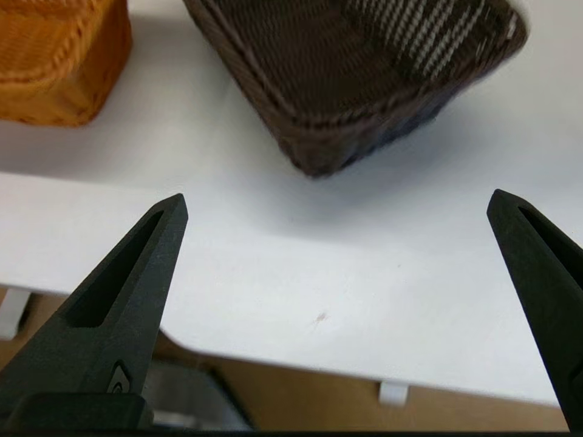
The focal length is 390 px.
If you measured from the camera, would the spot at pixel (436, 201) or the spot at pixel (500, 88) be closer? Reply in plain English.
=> The spot at pixel (436, 201).
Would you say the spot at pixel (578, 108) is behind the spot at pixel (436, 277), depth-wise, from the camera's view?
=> yes
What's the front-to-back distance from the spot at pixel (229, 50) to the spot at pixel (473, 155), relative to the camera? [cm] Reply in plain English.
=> Roughly 4.0 centimeters farther from the camera.
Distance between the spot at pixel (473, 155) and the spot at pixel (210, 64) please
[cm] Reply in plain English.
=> approx 22.2 centimeters
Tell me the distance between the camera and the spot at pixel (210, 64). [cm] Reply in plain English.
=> Roughly 32.9 centimeters.
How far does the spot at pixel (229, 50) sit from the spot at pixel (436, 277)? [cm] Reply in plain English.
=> About 19.2 centimeters.
